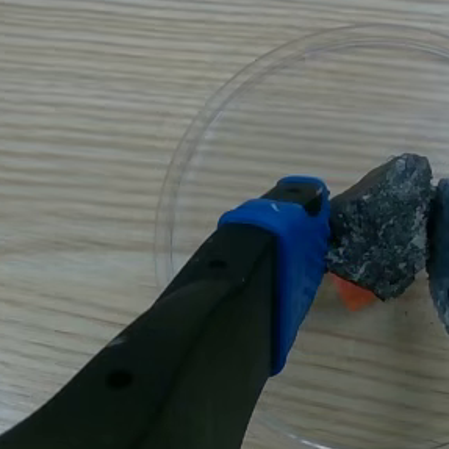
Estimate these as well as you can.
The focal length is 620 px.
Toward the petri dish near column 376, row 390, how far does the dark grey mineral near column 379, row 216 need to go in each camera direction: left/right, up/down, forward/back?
1 millimeter to the left; 39 millimeters down; 1 millimeter back.
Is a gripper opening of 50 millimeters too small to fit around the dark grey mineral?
No.
